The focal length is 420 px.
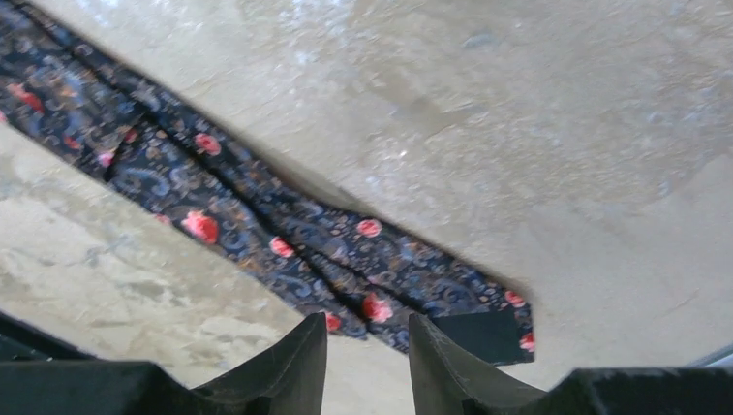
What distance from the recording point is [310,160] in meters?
0.20

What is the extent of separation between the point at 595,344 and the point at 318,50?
21.8 cm

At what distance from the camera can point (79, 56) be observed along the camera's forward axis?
0.589ft

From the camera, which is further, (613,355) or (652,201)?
(613,355)

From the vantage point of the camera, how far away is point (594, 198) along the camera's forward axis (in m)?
0.19

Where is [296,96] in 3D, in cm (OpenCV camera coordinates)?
(-3.0, -4.7, 18.1)

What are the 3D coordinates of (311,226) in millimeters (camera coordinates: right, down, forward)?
(-27, 9, 209)

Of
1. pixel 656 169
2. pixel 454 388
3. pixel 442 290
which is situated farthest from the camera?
pixel 442 290

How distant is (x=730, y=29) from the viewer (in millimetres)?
148

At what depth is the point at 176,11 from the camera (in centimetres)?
16.9

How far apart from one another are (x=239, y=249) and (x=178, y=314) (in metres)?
0.09

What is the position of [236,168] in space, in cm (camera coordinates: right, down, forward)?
(-6.0, -1.8, 19.7)

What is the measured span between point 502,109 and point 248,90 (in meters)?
0.11

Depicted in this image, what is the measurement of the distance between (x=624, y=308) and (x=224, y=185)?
0.22 metres

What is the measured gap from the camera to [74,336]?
0.29m

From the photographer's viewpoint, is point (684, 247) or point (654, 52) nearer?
point (654, 52)

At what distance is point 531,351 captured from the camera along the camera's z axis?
0.788ft

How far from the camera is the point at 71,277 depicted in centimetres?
26.2

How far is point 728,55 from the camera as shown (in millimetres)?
152

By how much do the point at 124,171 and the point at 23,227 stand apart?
0.10m

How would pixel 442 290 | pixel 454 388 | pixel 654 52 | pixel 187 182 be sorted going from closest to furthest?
1. pixel 454 388
2. pixel 654 52
3. pixel 187 182
4. pixel 442 290

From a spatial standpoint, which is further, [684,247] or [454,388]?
[684,247]

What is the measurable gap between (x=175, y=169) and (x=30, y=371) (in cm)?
18.1
